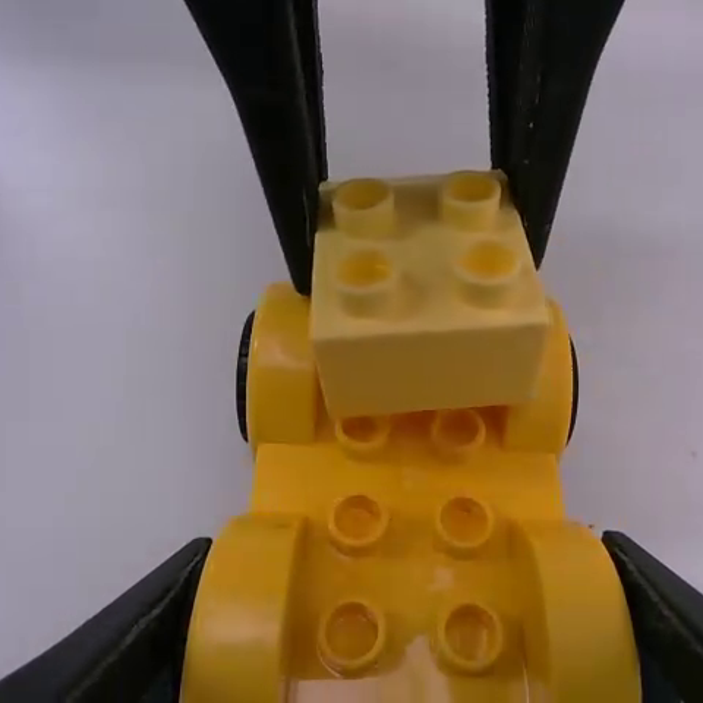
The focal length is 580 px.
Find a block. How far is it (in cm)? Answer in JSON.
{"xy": [431, 318], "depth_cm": 8.0}
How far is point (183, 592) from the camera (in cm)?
7.9
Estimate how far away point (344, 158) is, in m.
0.187
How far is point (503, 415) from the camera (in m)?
0.101
